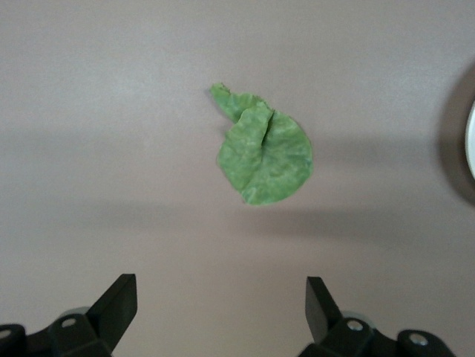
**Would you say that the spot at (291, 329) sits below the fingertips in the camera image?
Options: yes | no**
yes

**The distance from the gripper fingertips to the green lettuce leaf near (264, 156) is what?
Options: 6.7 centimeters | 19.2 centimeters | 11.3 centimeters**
19.2 centimeters

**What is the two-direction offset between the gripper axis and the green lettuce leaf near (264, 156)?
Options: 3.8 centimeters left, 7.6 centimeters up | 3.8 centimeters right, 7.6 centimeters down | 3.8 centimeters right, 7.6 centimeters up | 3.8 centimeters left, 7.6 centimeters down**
3.8 centimeters right, 7.6 centimeters up

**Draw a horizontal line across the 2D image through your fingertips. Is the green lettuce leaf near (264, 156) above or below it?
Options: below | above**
above

